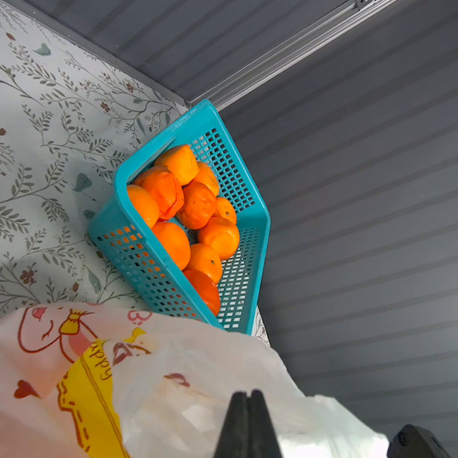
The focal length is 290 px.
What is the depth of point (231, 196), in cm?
61.8
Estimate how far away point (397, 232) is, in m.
0.605
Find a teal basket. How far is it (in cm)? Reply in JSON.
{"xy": [255, 232], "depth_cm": 59.4}
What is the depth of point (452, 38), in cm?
55.2
